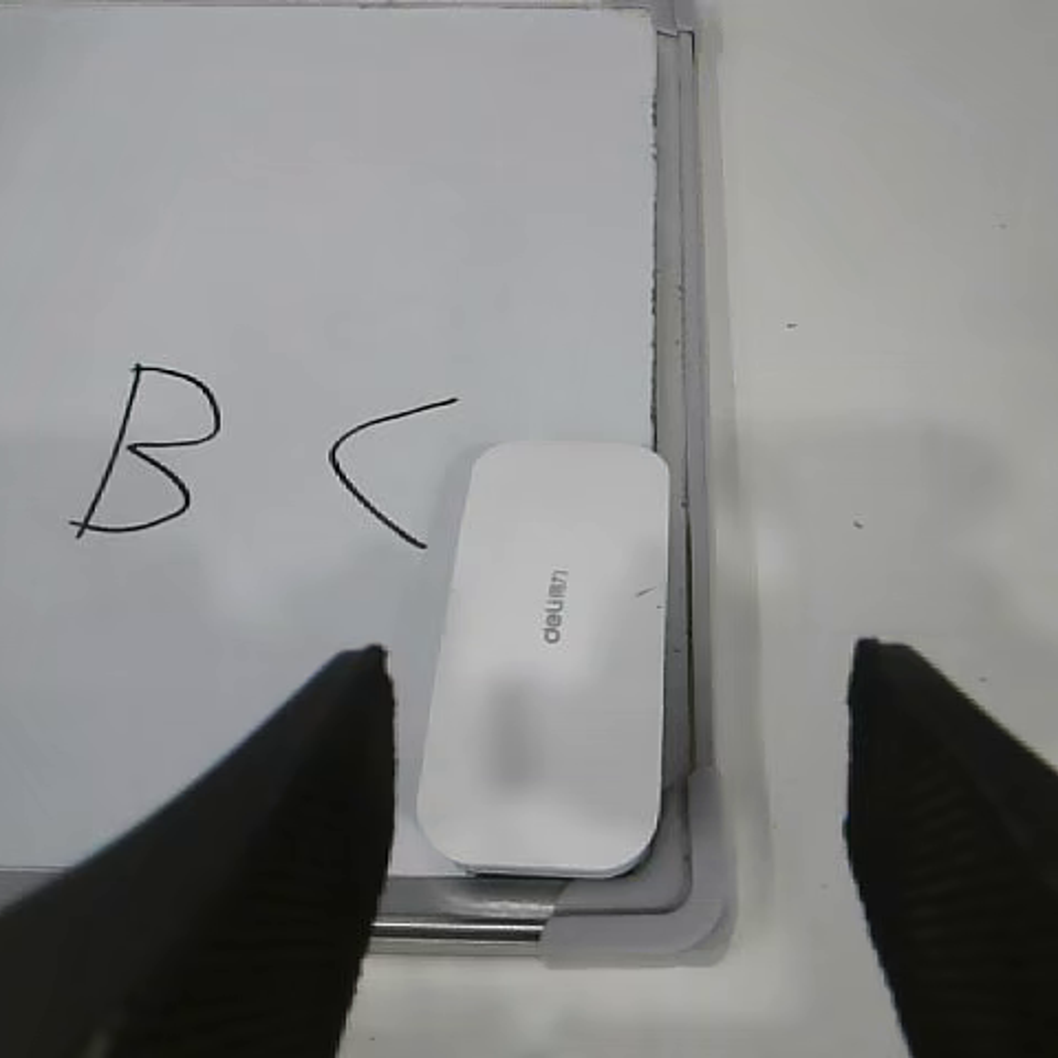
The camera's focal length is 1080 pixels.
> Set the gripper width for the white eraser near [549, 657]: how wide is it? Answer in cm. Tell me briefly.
Edge to edge, the white eraser near [549, 657] spans 6.1 centimeters.
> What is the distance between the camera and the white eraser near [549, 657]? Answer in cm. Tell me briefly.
From the lens, the white eraser near [549, 657] is about 29.3 centimeters away.
